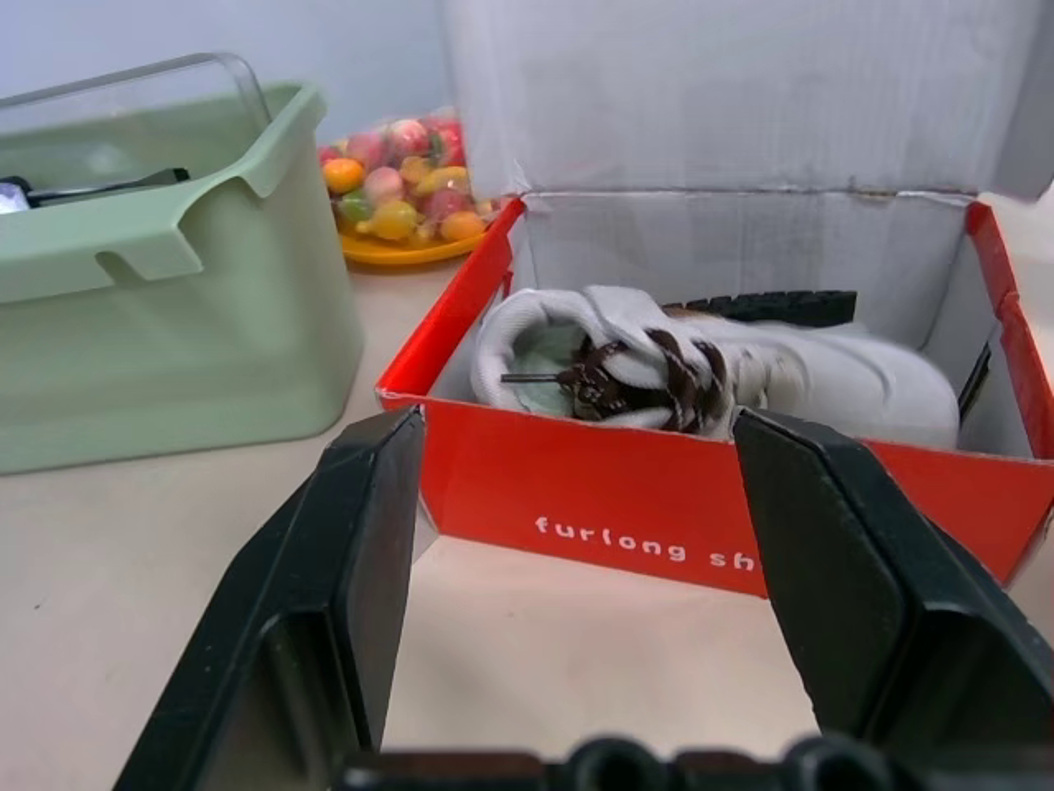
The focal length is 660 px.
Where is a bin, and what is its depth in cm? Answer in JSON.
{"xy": [150, 312], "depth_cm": 26.3}
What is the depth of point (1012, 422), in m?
0.201
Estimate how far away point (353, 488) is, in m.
0.071
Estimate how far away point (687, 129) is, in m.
0.275
